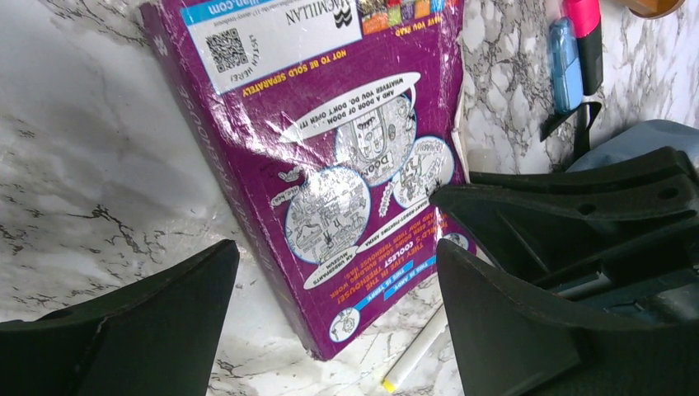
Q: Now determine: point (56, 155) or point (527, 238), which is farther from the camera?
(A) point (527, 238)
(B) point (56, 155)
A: A
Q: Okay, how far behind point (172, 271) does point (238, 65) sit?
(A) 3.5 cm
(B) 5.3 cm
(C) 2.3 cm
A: C
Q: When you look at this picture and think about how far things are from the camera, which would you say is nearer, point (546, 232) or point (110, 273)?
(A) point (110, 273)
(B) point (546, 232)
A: A
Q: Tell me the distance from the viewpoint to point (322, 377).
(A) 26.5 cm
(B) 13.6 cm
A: A
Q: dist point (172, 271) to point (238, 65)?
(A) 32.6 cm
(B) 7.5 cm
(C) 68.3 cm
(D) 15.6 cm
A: B
